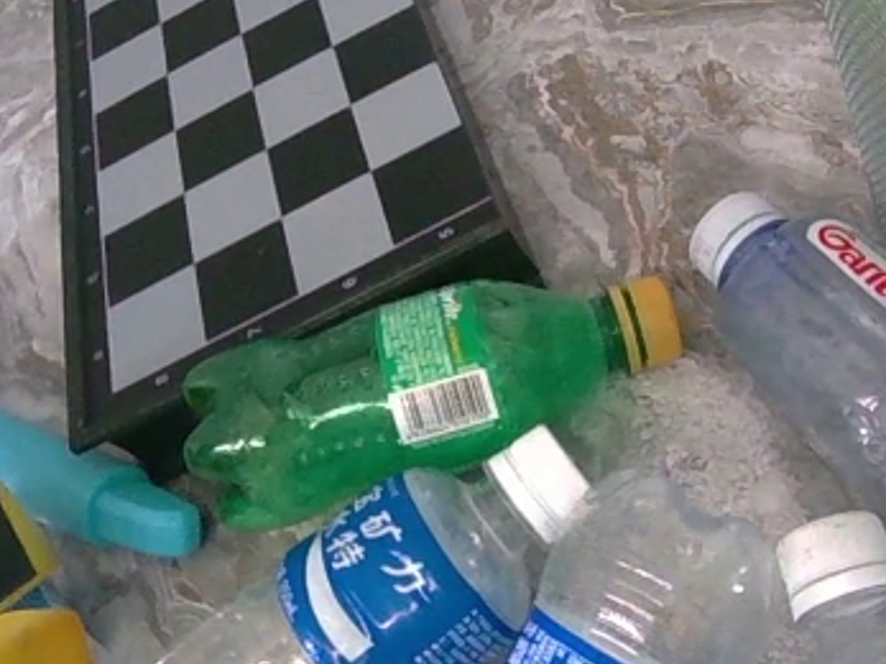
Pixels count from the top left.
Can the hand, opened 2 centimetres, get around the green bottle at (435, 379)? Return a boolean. False
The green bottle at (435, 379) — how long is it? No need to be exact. 16 centimetres
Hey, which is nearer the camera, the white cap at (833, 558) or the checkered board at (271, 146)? The white cap
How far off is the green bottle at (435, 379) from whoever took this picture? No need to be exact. 31 centimetres
